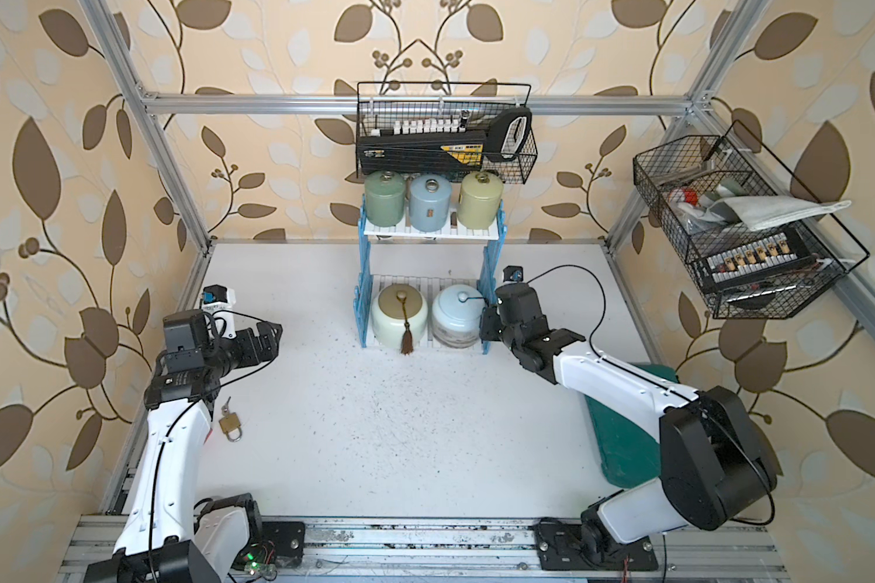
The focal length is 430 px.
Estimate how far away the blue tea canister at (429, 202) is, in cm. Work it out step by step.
True size ≈ 11.2 cm
Edges: (429, 173), (429, 231)
Size in the image = 231 − 173 = 58 px
Distance = focal length × true size ÷ size in the image = 430 × 11.2 ÷ 58 = 83.0 cm
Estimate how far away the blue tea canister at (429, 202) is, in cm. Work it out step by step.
True size ≈ 8.1 cm
Edges: (408, 202), (450, 202)
Size in the image = 450 − 408 = 42 px
Distance = focal length × true size ÷ size in the image = 430 × 8.1 ÷ 42 = 82.9 cm
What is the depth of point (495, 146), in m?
0.902
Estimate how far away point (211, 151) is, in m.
1.044
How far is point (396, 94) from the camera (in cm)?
93.1
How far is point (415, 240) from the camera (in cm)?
127.8
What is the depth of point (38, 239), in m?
0.688
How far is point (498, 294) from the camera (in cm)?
71.7
